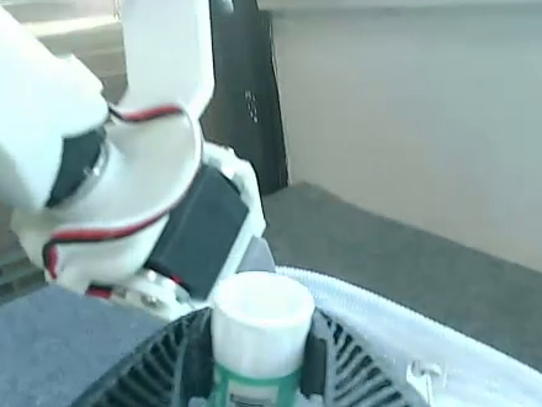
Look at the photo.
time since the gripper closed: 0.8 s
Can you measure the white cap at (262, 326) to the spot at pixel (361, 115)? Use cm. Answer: about 55.3 cm
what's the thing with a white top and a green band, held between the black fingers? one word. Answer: bottle
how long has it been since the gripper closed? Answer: it's been 0.8 s since the gripper closed.
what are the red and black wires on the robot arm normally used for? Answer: they're normally used to carry power or signals to the motors.
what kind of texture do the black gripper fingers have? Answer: ridged, with parallel slats
